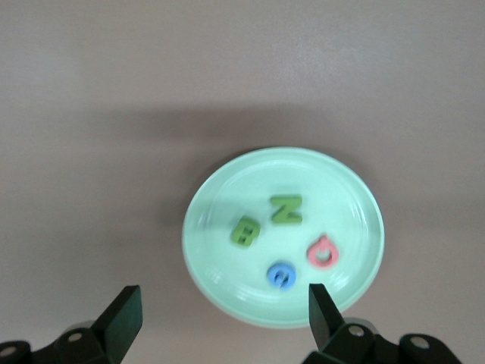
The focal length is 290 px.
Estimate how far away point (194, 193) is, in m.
0.309
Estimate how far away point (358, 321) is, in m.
0.108
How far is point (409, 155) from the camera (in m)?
0.280
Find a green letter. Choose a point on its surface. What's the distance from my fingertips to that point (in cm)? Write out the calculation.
Where the fingertips would meet: pixel (224, 290), depth ≈ 16.4 cm
Green letter: pixel (285, 215), depth ≈ 30.2 cm
Ahead = object depth − fingertip depth = 30.2 − 16.4 = 13.8 cm
Right of the fingertips ≈ 5.3 cm
Down from the fingertips ≈ -2.6 cm
Distance = √(ahead² + right² + down²) = √(13.8² + 5.3² + (-2.6)²) = 15.0 cm
